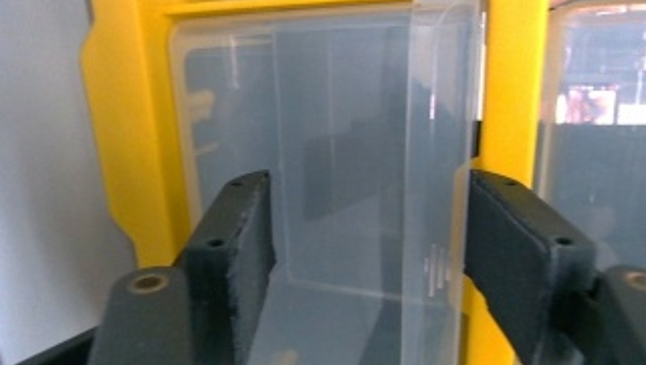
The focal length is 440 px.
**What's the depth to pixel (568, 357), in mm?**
Depth: 71 millimetres.

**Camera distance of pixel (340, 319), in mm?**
Depth: 117 millimetres.

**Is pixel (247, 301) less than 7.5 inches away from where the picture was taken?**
Yes.

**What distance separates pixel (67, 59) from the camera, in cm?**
It's 11.8 centimetres away.

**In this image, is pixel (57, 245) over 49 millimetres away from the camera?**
Yes.

